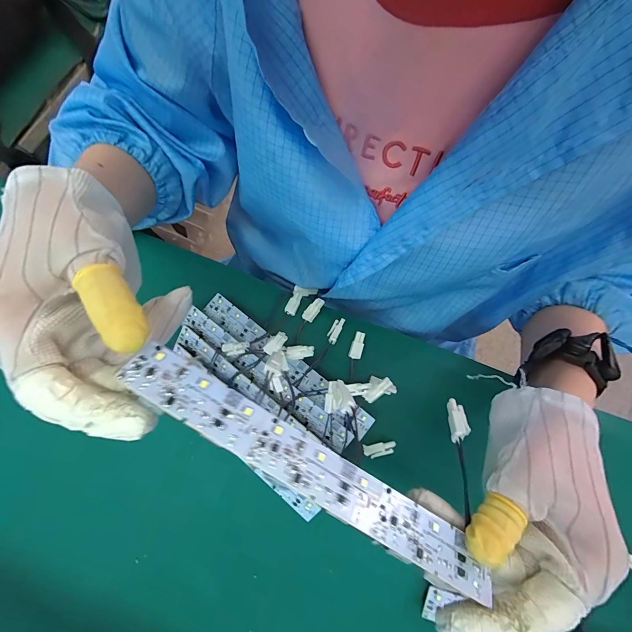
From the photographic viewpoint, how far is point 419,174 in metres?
0.20

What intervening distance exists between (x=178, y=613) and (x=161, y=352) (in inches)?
17.73

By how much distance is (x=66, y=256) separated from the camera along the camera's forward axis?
142 millimetres

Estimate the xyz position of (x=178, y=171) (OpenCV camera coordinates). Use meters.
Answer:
(-0.135, -0.142, 0.320)

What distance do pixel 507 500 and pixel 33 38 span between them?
2.267 ft

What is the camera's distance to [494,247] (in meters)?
0.26

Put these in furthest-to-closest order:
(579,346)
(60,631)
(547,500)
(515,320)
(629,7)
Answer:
(60,631) → (515,320) → (579,346) → (547,500) → (629,7)

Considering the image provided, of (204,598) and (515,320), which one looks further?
(204,598)

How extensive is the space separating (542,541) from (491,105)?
0.22 metres

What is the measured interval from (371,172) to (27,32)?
518 millimetres

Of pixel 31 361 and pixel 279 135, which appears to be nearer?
pixel 31 361

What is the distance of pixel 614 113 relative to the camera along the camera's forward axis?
144 mm

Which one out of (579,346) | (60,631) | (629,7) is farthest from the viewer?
(60,631)

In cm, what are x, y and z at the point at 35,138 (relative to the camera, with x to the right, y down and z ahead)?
(-33.9, -21.4, 39.3)

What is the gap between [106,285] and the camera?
0.14 meters

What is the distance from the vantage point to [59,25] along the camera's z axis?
0.43 meters

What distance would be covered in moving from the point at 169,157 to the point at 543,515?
380 mm

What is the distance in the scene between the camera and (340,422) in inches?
11.66

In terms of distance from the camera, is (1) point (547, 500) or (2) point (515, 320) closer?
(1) point (547, 500)

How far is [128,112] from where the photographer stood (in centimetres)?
28.5

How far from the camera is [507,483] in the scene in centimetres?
16.8

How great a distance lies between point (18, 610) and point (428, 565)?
1.657ft

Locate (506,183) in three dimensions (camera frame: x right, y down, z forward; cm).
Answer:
(10.3, -7.2, 17.6)
